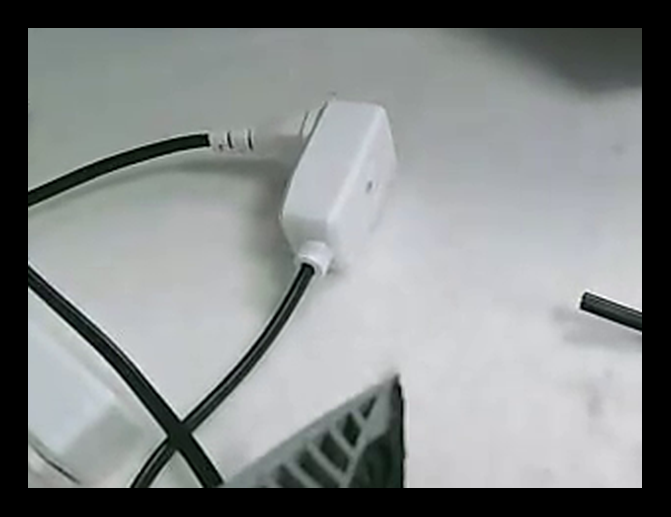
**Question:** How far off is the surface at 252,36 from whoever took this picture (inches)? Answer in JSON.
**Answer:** {"result_in": 12.9}

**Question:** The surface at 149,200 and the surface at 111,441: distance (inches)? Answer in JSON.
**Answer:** {"result_in": 3.3}

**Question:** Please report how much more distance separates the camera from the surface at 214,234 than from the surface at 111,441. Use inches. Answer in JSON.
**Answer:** {"result_in": 1.7}

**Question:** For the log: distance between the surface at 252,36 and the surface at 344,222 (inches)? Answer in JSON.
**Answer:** {"result_in": 4.3}

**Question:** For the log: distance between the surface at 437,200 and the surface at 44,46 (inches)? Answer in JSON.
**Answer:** {"result_in": 6.6}

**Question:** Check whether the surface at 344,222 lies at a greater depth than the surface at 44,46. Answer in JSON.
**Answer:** {"result": false}

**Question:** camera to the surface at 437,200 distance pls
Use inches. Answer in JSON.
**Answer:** {"result_in": 10.7}

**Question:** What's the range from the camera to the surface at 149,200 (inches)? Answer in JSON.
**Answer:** {"result_in": 11.5}

